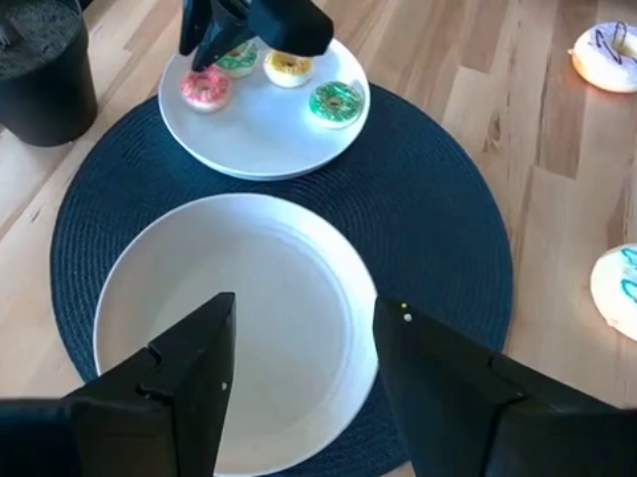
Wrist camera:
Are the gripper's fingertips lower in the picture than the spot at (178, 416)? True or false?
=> False.
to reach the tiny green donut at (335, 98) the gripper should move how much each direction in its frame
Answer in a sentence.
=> The fingertips need to go 4.5 centimetres to the right, 4.5 centimetres up and 32.8 centimetres forward.
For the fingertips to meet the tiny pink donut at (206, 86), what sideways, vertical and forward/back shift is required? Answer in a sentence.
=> You'd move 7.6 centimetres to the left, 5.6 centimetres up and 33.2 centimetres forward.
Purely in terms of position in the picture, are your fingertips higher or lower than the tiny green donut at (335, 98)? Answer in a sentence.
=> In the picture, the fingertips appear lower than the tiny green donut at (335, 98).
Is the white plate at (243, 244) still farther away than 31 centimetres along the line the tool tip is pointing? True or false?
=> False
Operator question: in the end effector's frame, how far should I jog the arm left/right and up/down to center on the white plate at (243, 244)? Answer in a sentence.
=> Move the gripper 3.7 centimetres to the left and 6.5 centimetres down.
